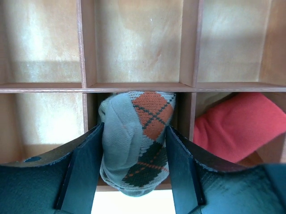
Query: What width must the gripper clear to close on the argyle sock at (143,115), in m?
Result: 0.047m
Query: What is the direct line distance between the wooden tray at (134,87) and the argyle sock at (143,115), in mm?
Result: 23mm
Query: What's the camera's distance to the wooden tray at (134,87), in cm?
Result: 12.8cm
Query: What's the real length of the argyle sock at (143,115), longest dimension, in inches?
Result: 3.1in
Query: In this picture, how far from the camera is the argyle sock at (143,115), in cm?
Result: 12.1cm
